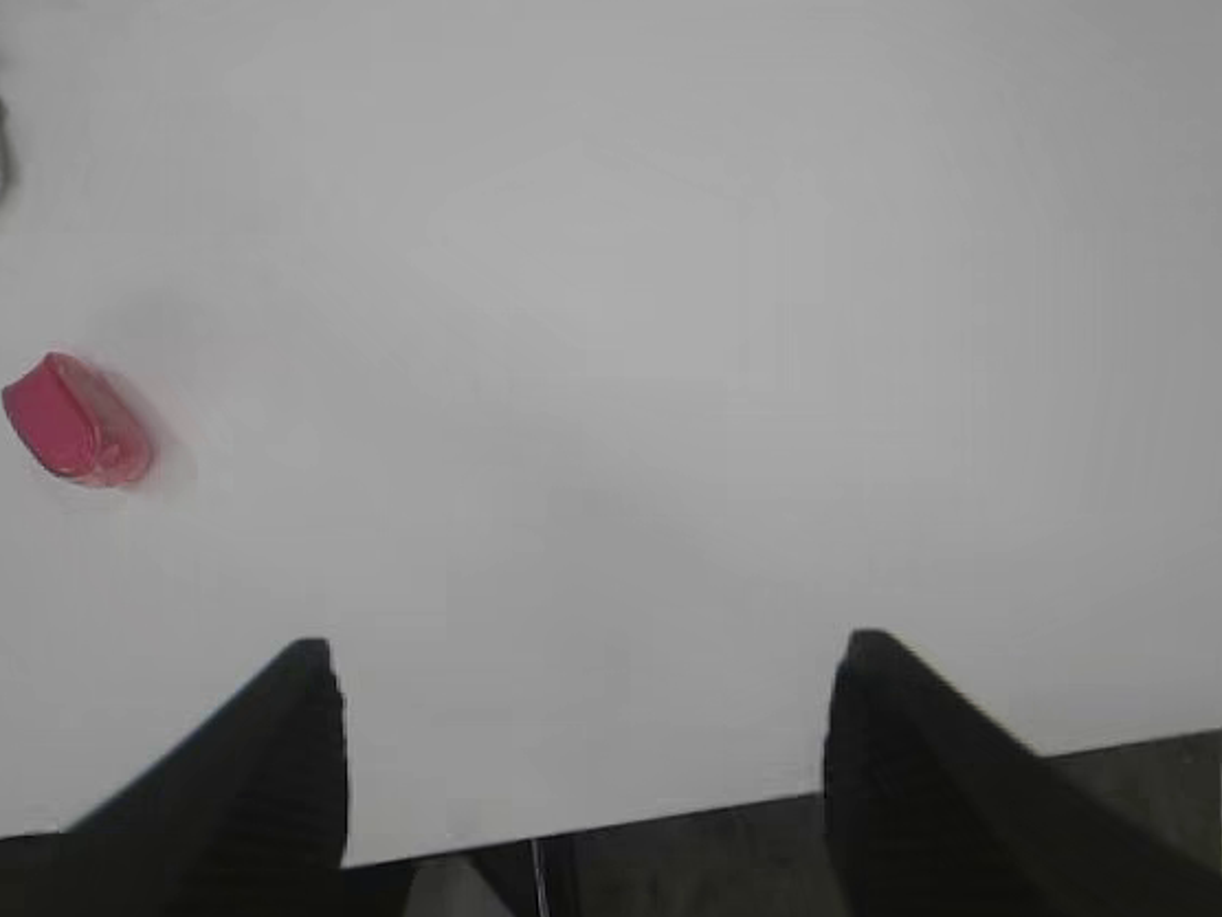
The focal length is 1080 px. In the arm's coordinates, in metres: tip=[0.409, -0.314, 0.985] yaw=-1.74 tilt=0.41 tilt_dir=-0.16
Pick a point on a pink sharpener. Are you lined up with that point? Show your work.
Pink sharpener: at (78, 416)
Where the gripper would land: (570, 515)
Gap right in the image ≈ -0.133 m
Gap up in the image ≈ 0.030 m
Image right, in the arm's axes = (cos(yaw), sin(yaw)) = (cos(-1.74), sin(-1.74)) = (-0.168, -0.986)
Image up, in the arm's axes = (-sin(yaw), cos(yaw)) = (0.986, -0.168)
Move = gap right × image right + gap up × image up = -0.133 × (-0.168, -0.986) + 0.030 × (0.986, -0.168) = (0.052, 0.126) m
New position = tip + move = (0.409, -0.314) + (0.052, 0.126) = (0.461, -0.188) m
Distance to move = √(0.052² + 0.126²) = 0.136 m
Lined up (within 0.02 m)? 0.136 ≥ 0.02, so no
